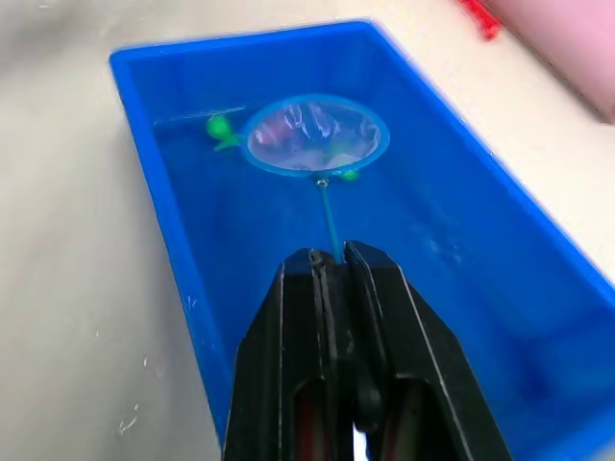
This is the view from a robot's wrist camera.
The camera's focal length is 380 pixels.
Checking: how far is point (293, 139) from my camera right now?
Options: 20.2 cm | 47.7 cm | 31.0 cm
20.2 cm
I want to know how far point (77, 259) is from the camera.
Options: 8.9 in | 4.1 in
8.9 in
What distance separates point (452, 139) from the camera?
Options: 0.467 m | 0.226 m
0.226 m
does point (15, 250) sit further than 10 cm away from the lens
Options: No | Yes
Yes
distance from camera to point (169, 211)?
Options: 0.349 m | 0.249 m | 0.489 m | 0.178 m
0.178 m
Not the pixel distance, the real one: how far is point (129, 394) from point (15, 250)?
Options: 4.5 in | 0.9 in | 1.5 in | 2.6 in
4.5 in
